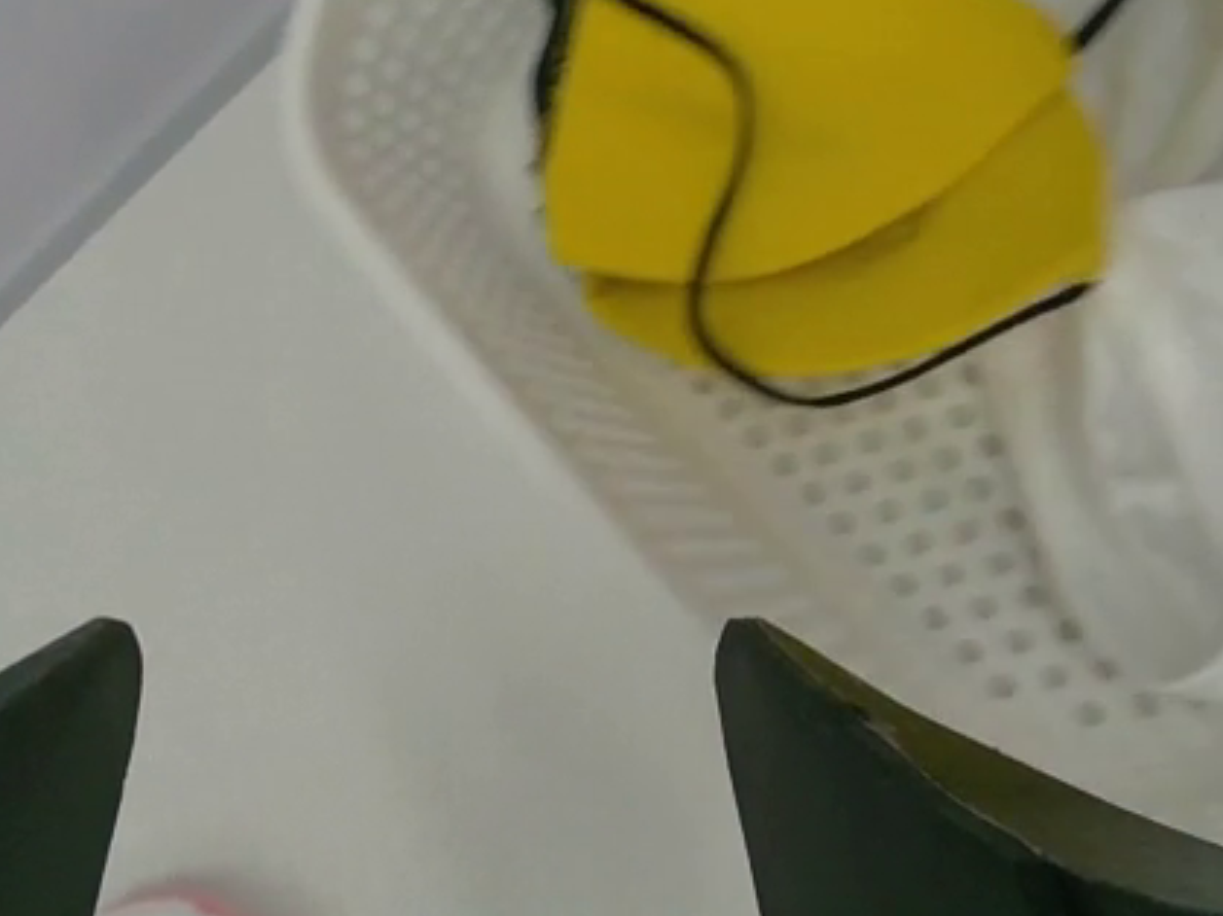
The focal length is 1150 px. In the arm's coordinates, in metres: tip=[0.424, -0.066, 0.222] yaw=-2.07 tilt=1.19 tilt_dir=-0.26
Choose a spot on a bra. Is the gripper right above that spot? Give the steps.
Bra: at (807, 97)
Where the gripper would land: (794, 713)
Error right in the picture ≈ 0.027 m
Error up in the picture ≈ 0.160 m
Picture right, in the arm's axes = (cos(yaw), sin(yaw)) = (cos(-2.07), sin(-2.07)) = (-0.479, -0.878)
Picture up, in the arm's axes = (-sin(yaw), cos(yaw)) = (0.878, -0.479)
Move = error right · picture right + error up · picture up = 0.027 · (-0.479, -0.878) + 0.160 · (0.878, -0.479) = (0.128, -0.100) m
Goal = tip + move = (0.424, -0.066) + (0.128, -0.100) = (0.552, -0.166) m
Distance to move = √(0.128² + (-0.100)²) = 0.162 m
Lined up (within 0.02 m)? 0.162 ≥ 0.02, so no
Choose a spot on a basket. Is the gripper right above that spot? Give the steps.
Basket: at (480, 360)
Where the gripper would land: (794, 713)
Error right in the picture ≈ -0.053 m
Error up in the picture ≈ 0.086 m
Picture right, in the arm's axes = (cos(yaw), sin(yaw)) = (cos(-2.07), sin(-2.07)) = (-0.479, -0.878)
Picture up, in the arm's axes = (-sin(yaw), cos(yaw)) = (0.878, -0.479)
Move = error right · picture right + error up · picture up = -0.053 · (-0.479, -0.878) + 0.086 · (0.878, -0.479) = (0.101, 0.005) m
Goal = tip + move = (0.424, -0.066) + (0.101, 0.005) = (0.525, -0.061) m
Distance to move = √(0.101² + 0.005²) = 0.101 m
Lined up (within 0.02 m)? 0.101 ≥ 0.02, so no
